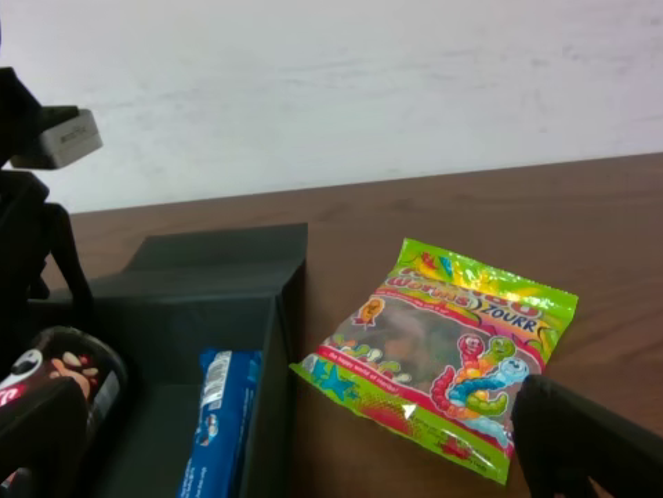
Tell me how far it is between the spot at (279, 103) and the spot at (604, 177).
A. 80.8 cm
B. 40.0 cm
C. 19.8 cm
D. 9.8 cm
B. 40.0 cm

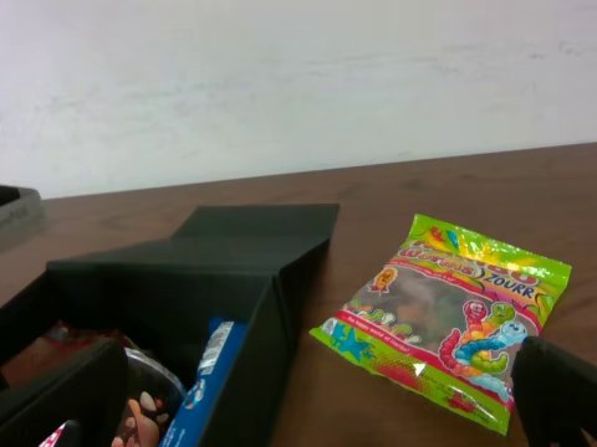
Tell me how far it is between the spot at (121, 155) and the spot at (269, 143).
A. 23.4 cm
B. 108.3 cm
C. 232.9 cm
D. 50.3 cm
A. 23.4 cm

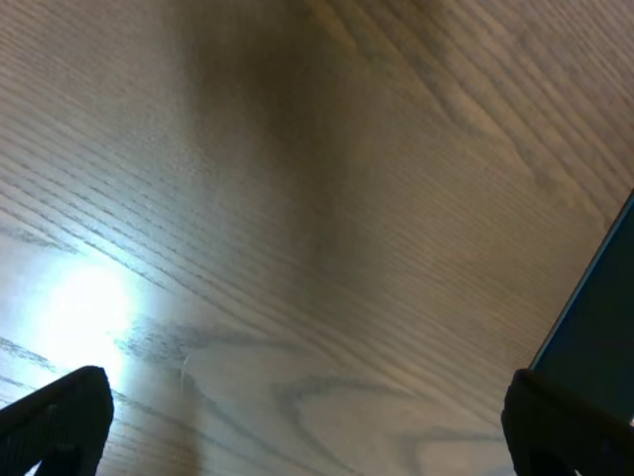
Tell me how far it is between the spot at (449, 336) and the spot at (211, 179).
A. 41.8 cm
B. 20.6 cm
B. 20.6 cm

